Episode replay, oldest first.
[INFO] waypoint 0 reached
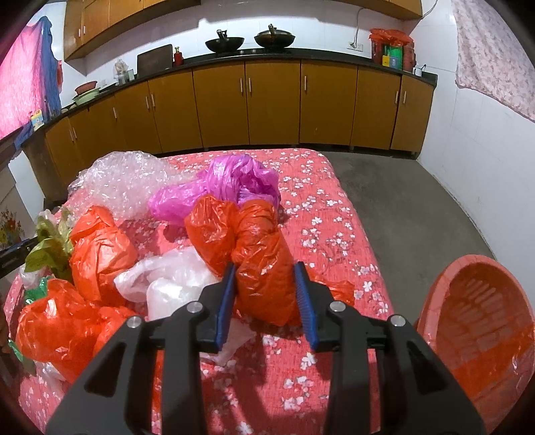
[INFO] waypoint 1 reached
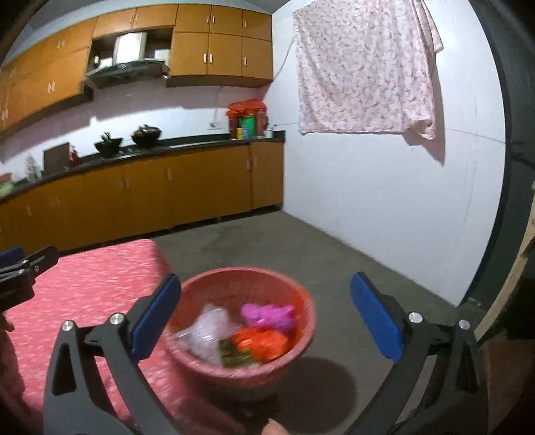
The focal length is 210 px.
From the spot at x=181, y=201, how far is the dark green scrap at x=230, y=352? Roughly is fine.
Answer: 1588 millimetres
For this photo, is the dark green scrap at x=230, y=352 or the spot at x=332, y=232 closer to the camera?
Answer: the dark green scrap at x=230, y=352
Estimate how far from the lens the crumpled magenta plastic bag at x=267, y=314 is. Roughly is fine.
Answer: 373 millimetres
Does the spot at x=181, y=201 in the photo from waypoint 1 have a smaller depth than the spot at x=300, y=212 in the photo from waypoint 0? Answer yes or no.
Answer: no
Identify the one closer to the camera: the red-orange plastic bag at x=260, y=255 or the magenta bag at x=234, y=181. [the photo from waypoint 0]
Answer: the red-orange plastic bag
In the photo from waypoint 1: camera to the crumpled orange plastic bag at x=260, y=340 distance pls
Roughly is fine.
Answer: 340 millimetres
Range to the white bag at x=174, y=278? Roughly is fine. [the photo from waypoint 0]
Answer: 113 millimetres
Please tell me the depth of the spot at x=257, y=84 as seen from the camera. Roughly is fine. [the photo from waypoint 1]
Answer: 2032 millimetres
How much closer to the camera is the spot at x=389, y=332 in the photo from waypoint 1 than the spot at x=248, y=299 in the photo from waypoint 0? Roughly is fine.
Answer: 41 millimetres
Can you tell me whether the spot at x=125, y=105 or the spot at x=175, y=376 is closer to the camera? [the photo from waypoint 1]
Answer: the spot at x=175, y=376
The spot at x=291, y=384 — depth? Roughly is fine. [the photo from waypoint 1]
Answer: 564 millimetres
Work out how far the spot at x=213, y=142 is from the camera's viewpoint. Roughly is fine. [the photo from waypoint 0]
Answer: 1500 millimetres
